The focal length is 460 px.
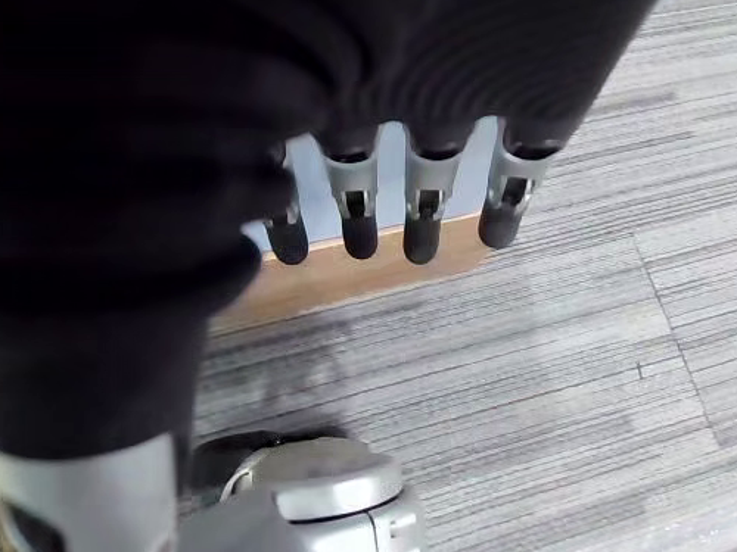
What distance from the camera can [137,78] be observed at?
0.151 feet

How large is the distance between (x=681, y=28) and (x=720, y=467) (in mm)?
634

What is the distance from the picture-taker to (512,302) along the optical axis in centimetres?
61.5

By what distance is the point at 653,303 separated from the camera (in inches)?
24.75

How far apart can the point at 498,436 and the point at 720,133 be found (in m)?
0.55

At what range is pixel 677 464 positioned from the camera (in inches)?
22.47

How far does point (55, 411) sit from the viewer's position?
59mm

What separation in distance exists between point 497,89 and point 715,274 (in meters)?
0.72

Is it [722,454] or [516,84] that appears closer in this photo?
[516,84]

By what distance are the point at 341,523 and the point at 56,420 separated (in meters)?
0.21

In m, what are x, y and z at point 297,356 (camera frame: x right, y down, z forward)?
(-0.090, 0.103, 0.574)

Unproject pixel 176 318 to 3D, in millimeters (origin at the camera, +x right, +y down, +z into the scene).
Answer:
(-26, 6, 61)

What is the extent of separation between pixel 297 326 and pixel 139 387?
52.6 centimetres

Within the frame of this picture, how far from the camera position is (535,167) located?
0.529ft

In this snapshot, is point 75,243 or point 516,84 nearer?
point 75,243

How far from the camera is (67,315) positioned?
0.05 metres

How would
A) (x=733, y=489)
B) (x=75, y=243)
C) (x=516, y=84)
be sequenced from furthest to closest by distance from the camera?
(x=733, y=489)
(x=516, y=84)
(x=75, y=243)

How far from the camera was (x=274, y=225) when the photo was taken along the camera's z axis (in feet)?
0.57

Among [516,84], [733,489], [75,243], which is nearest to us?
[75,243]

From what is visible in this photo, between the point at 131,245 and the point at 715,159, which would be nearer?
the point at 131,245

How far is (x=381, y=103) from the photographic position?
0.248 feet

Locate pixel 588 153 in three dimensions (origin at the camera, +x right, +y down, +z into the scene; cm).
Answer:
(30.8, -16.9, 67.6)

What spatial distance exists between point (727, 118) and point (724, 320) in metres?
0.30
